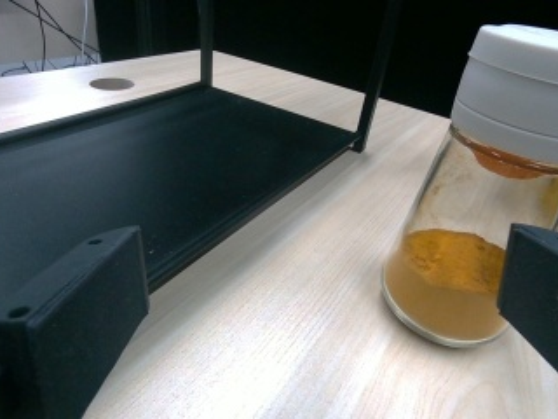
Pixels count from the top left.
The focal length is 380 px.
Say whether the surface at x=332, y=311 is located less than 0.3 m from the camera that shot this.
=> Yes.
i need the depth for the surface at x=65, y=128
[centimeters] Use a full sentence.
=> The surface at x=65, y=128 is at a depth of 29.9 cm.
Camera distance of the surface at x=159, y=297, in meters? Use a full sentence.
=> Measured from the camera, the surface at x=159, y=297 is 0.179 m away.
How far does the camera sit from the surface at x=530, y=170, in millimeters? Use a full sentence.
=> The distance between the lens and the surface at x=530, y=170 is 127 mm.
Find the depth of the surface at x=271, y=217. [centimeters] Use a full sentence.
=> The camera is separated from the surface at x=271, y=217 by 24.4 cm.
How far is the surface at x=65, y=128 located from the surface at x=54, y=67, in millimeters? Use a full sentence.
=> The distance of the surface at x=65, y=128 from the surface at x=54, y=67 is about 1531 mm.
